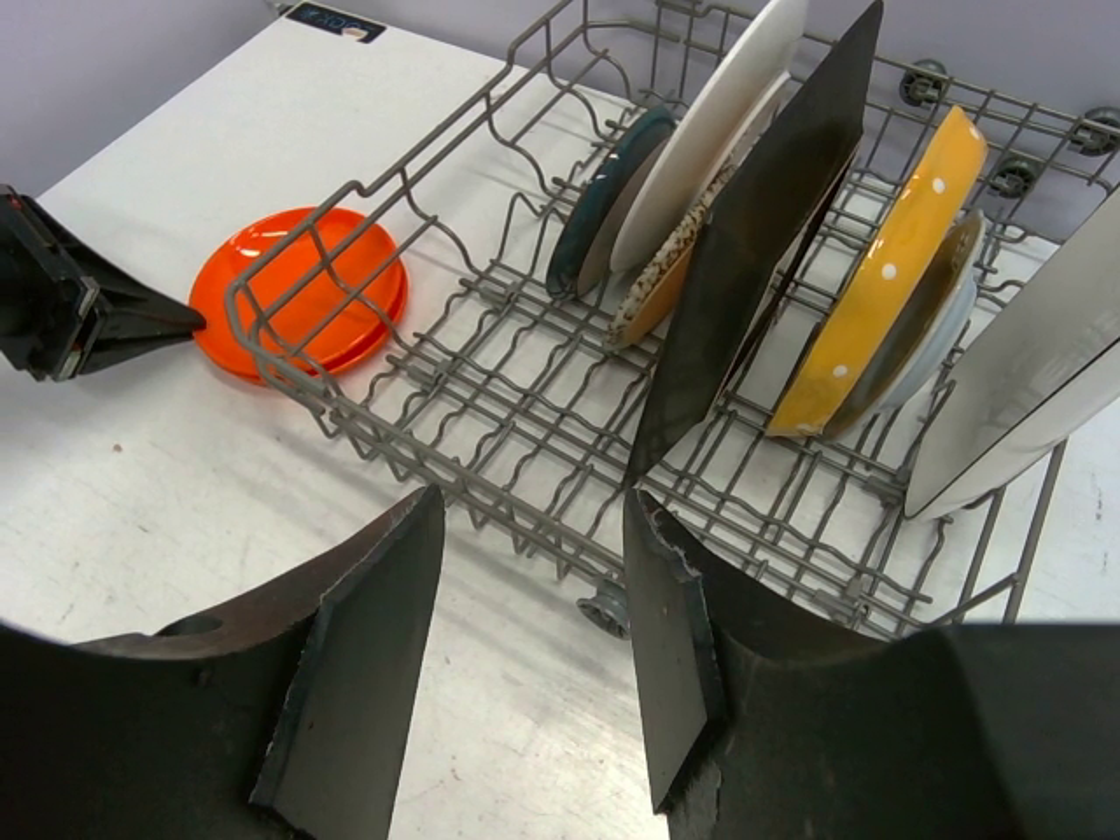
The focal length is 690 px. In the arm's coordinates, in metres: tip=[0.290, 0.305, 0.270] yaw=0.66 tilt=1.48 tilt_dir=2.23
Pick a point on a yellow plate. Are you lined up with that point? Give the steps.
Yellow plate: at (884, 263)
Going straight down, the gripper lands at: (566, 727)
Error right in the image: about 0.142 m
Error up in the image: about 0.155 m
Image right, in the arm's axes = (cos(yaw), sin(yaw)) = (cos(0.66), sin(0.66)) = (0.790, 0.613)
Image up, in the arm's axes = (-sin(yaw), cos(yaw)) = (-0.613, 0.790)
Move = error right * image right + error up * image up = 0.142 * (0.790, 0.613) + 0.155 * (-0.613, 0.790) = (0.017, 0.209) m
Target = tip + move = (0.290, 0.305) + (0.017, 0.209) = (0.307, 0.514) m
Distance to move = sqrt(0.017^2 + 0.209^2) = 0.210 m
Lined up (within 0.02 m)? 0.210 >= 0.02, so no
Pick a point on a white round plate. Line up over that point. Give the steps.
White round plate: at (709, 123)
Going straight down, the gripper lands at: (566, 727)
Error right in the image: about 0.080 m
Error up in the image: about 0.262 m
Image right, in the arm's axes = (cos(yaw), sin(yaw)) = (cos(0.66), sin(0.66)) = (0.790, 0.613)
Image up, in the arm's axes = (-sin(yaw), cos(yaw)) = (-0.613, 0.790)
Move = error right * image right + error up * image up = 0.080 * (0.790, 0.613) + 0.262 * (-0.613, 0.790) = (-0.097, 0.256) m
Target = tip + move = (0.290, 0.305) + (-0.097, 0.256) = (0.193, 0.561) m
Distance to move = sqrt((-0.097)^2 + 0.256^2) = 0.274 m
Lined up to begin with (within 0.02 m)? 0.274 >= 0.02, so no
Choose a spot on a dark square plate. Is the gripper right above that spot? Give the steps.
Dark square plate: at (762, 228)
Going straight down, the gripper lands at: (566, 727)
Error right in the image: about 0.083 m
Error up in the image: about 0.148 m
Image right, in the arm's axes = (cos(yaw), sin(yaw)) = (cos(0.66), sin(0.66)) = (0.790, 0.613)
Image up, in the arm's axes = (-sin(yaw), cos(yaw)) = (-0.613, 0.790)
Move = error right * image right + error up * image up = 0.083 * (0.790, 0.613) + 0.148 * (-0.613, 0.790) = (-0.025, 0.168) m
Target = tip + move = (0.290, 0.305) + (-0.025, 0.168) = (0.265, 0.473) m
Distance to move = sqrt((-0.025)^2 + 0.168^2) = 0.170 m
Lined up (within 0.02 m)? 0.170 >= 0.02, so no
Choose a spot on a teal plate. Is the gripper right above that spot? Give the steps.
Teal plate: at (604, 202)
Going straight down, the gripper lands at: (566, 727)
Error right in the image: about 0.026 m
Error up in the image: about 0.261 m
Image right, in the arm's axes = (cos(yaw), sin(yaw)) = (cos(0.66), sin(0.66)) = (0.790, 0.613)
Image up, in the arm's axes = (-sin(yaw), cos(yaw)) = (-0.613, 0.790)
Move = error right * image right + error up * image up = 0.026 * (0.790, 0.613) + 0.261 * (-0.613, 0.790) = (-0.139, 0.222) m
Target = tip + move = (0.290, 0.305) + (-0.139, 0.222) = (0.151, 0.527) m
Distance to move = sqrt((-0.139)^2 + 0.222^2) = 0.262 m
Lined up (within 0.02 m)? 0.262 >= 0.02, so no
